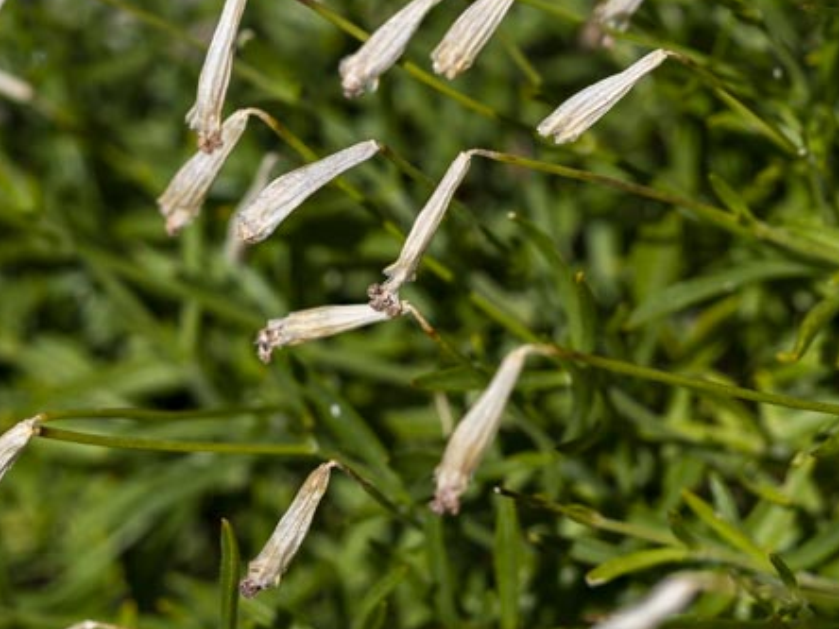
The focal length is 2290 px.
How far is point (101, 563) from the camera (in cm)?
31.6
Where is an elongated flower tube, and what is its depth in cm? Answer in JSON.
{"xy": [475, 433], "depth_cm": 22.7}
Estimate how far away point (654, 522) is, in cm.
27.7
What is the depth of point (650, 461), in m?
0.289
